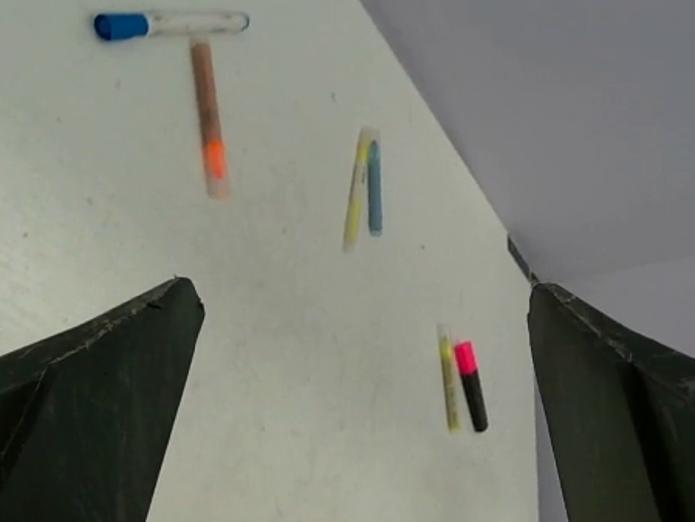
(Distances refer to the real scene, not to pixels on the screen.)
The direct distance between point (37, 45) and point (397, 285) works out to 40 centimeters.
The z-distance from the camera to point (414, 477) is 58 centimeters.
The camera is separated from point (186, 253) by 40 centimeters.
Point (353, 412) and point (327, 48) sit about 35 centimeters from each other.
The segment joining point (361, 130) and point (414, 477) has a length of 35 centimeters.
The estimated depth of point (397, 285) from the camera is 63 centimeters.
Out of point (353, 412) and point (361, 130), the one further from the camera is point (361, 130).
